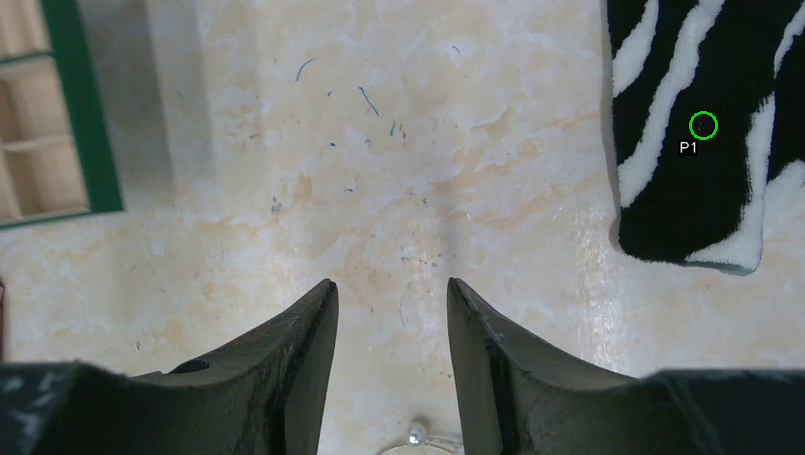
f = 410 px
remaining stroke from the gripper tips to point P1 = 3.6 in.
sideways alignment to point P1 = Right 6.2 in.
